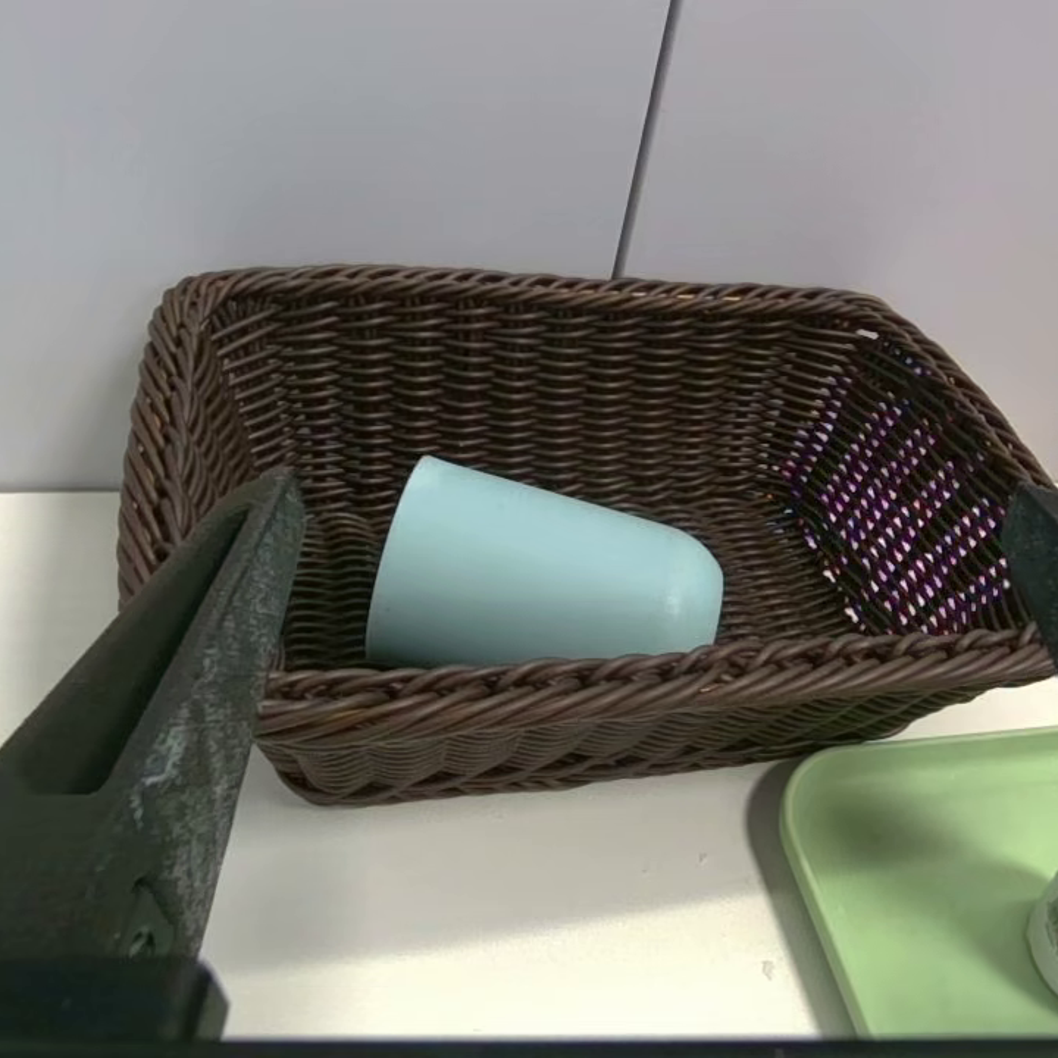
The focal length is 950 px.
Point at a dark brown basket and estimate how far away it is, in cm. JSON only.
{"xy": [751, 413], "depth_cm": 42.4}
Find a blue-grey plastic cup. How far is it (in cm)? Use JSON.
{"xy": [529, 575], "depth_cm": 28.4}
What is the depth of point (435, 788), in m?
0.301
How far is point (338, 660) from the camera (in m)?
0.344
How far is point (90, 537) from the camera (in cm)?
37.5
